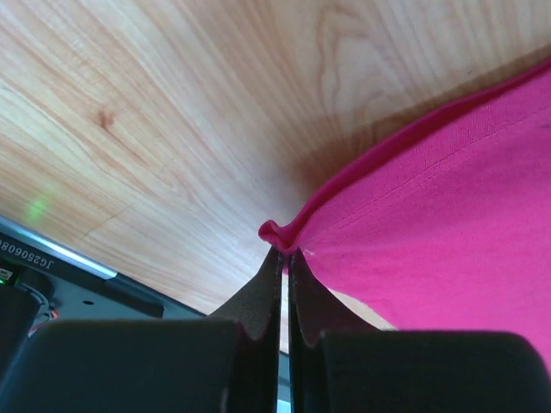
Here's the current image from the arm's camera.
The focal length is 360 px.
distance pixel (x=331, y=358) and pixel (x=414, y=233)
[mm] Roughly is fine. Answer: 142mm
Pixel (x=224, y=169) and pixel (x=414, y=233): which is further from the camera? Answer: Pixel (x=414, y=233)
How far is pixel (x=331, y=358) from where the picture was taken? [mm] Roughly is fine. Answer: 33mm
i need the depth for pixel (x=377, y=171)
[mm] Roughly is fine. Answer: 131mm
